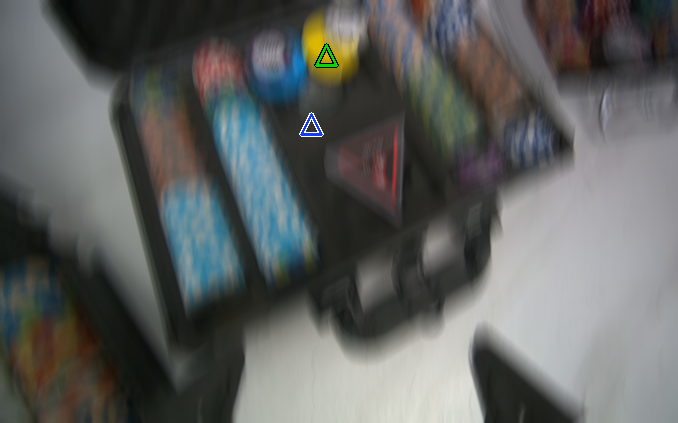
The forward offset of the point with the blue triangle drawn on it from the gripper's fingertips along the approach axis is 0.137 m.
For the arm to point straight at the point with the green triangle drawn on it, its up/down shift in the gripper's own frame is 0.108 m up.
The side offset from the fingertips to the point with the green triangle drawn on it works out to 0.018 m left.
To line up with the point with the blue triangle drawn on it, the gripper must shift left.
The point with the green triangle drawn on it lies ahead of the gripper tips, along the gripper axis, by 0.173 m.
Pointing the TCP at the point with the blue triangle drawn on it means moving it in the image up.
